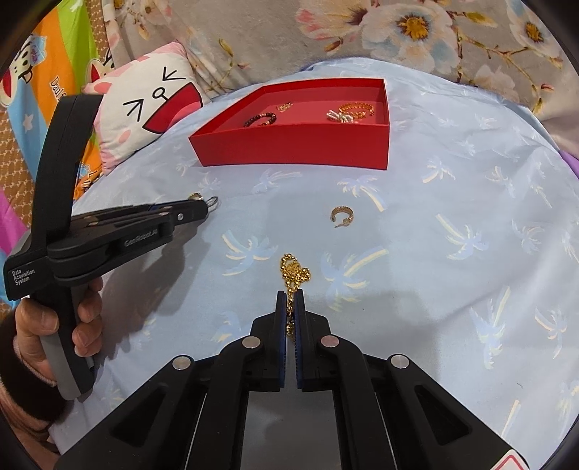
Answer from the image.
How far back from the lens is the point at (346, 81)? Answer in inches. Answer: 12.5in
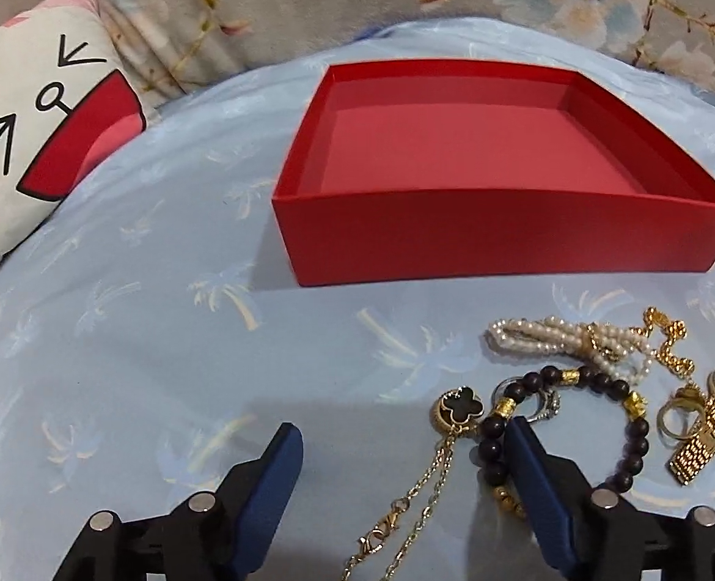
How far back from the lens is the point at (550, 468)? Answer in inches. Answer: 3.0in
